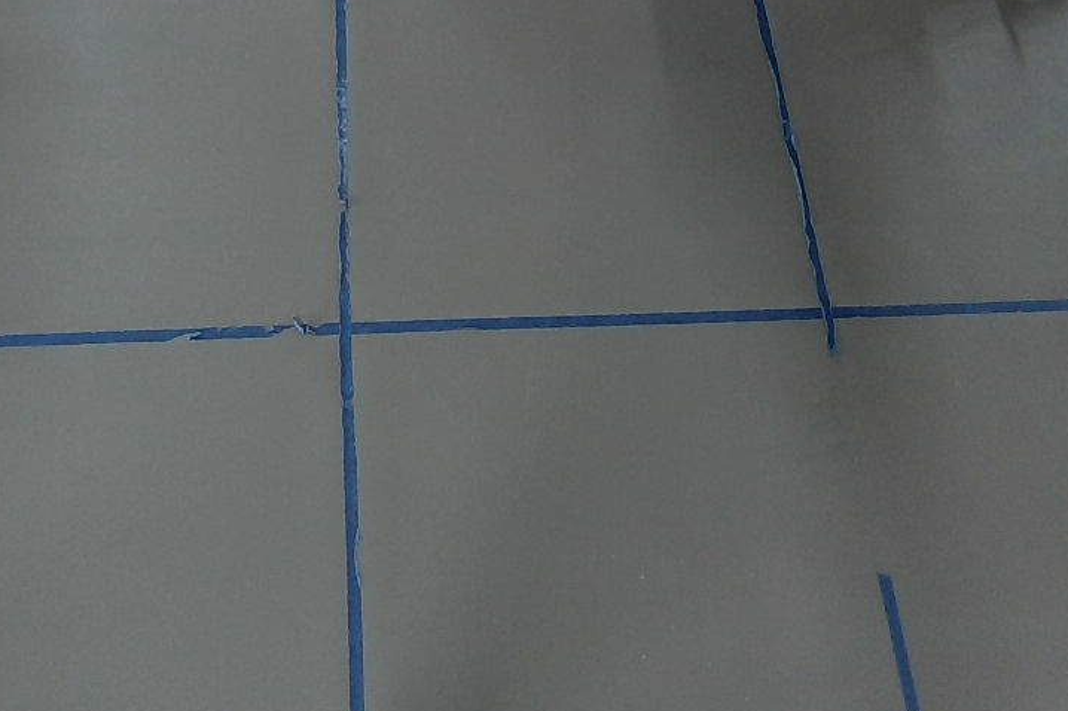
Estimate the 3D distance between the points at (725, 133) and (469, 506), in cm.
40.3
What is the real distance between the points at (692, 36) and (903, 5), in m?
0.215
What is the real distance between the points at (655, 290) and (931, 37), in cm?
38.7
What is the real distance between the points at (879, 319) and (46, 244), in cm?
69.3
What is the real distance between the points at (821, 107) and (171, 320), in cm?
60.5
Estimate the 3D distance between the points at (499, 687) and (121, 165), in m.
0.511
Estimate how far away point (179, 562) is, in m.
0.758
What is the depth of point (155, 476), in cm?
78.1
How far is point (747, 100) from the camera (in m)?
0.942
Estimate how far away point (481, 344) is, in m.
0.832
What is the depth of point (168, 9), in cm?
95.8
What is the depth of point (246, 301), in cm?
84.2
